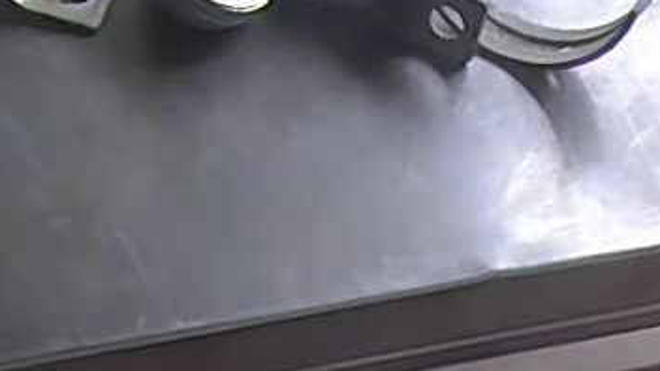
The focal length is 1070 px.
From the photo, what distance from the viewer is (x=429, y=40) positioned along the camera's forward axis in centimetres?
27.7

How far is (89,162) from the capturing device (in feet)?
0.78

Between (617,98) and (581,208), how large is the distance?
3.9 cm

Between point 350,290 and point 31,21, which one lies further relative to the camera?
point 31,21

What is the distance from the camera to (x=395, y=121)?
10.19 inches

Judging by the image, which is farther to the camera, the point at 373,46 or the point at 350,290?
the point at 373,46

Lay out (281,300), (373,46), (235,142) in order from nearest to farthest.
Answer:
(281,300)
(235,142)
(373,46)

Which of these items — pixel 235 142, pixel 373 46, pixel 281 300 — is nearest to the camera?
pixel 281 300

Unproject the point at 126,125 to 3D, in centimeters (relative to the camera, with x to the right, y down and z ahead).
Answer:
(-4.7, -1.4, 24.7)

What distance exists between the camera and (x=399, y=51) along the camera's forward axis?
0.27 metres

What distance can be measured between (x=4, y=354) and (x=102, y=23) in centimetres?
9.6

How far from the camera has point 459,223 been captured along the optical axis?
0.24m

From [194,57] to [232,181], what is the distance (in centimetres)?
4.2

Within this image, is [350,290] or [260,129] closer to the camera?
[350,290]

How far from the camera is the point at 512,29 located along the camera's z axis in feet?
0.93

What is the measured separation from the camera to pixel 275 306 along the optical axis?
0.22 metres

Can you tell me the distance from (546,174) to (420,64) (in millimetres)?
43

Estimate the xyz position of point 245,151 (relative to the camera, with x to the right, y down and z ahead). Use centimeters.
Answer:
(-1.9, -0.8, 24.5)

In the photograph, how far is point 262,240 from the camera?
22.9 cm

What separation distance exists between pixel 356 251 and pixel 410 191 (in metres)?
0.02

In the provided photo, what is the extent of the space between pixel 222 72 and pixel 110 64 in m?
0.03

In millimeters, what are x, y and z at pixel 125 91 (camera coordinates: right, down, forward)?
(-49, -22, 254)

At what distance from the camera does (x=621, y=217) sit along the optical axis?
0.25m
